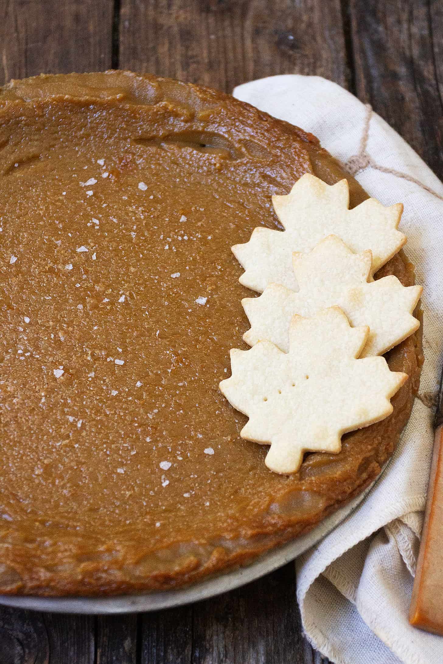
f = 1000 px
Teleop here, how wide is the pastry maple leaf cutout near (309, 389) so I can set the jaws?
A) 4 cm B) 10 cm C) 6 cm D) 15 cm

C

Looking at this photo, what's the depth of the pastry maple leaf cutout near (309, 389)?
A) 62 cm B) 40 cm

B

